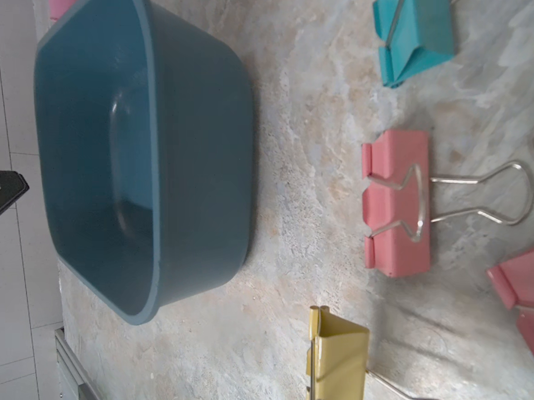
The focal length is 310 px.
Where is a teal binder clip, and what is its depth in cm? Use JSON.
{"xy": [411, 7], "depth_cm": 10.1}
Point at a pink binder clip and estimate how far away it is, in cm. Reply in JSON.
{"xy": [395, 202], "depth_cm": 11.6}
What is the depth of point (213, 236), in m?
0.166
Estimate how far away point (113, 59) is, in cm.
24.6
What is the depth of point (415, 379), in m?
0.137
